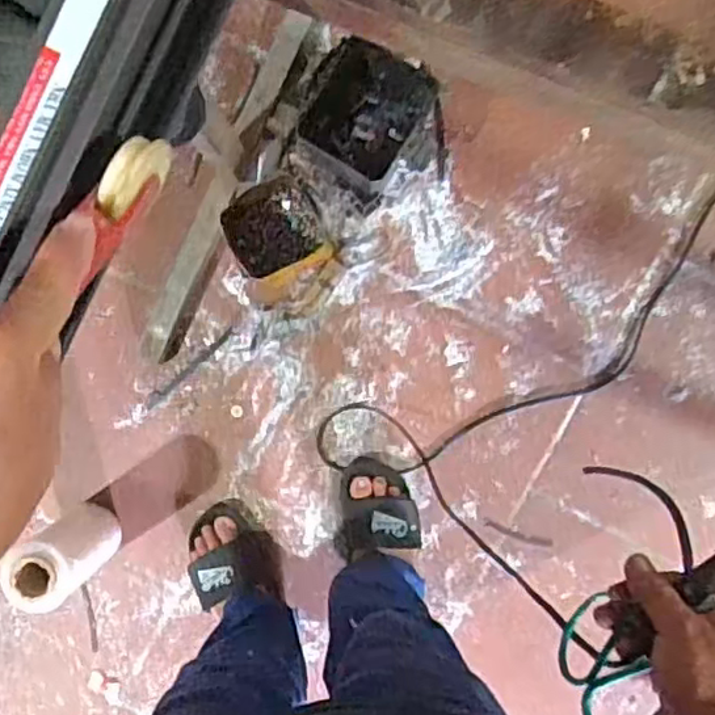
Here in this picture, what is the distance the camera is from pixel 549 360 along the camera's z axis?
4.042ft

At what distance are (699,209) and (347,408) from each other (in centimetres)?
58.5

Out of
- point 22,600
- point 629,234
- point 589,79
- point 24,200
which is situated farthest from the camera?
point 629,234

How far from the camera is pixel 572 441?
123.9cm

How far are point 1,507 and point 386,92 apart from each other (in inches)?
40.39

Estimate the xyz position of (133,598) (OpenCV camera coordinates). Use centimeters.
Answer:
(-35.9, 38.7, 123.8)

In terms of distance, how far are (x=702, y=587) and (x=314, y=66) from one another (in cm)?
92.3

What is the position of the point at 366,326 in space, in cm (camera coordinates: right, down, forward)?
(1.2, -4.7, 123.1)

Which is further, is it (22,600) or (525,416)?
(525,416)

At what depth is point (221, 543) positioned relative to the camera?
1.203 m

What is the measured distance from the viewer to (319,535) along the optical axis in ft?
4.053

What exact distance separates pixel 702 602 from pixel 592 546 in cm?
69.2

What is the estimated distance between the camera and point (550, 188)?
4.005 feet

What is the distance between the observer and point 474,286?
1.228 meters

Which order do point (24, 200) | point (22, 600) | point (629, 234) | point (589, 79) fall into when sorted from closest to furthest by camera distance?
point (24, 200)
point (589, 79)
point (22, 600)
point (629, 234)

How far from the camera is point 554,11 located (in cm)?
38.5

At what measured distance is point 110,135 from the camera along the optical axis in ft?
1.190

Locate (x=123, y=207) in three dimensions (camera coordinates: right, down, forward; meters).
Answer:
(-0.102, -0.065, 0.341)

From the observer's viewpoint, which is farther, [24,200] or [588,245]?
[588,245]

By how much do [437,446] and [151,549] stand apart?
0.476 metres

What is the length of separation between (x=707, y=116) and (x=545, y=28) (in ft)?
0.280

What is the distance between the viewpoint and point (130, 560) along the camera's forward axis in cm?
123.3
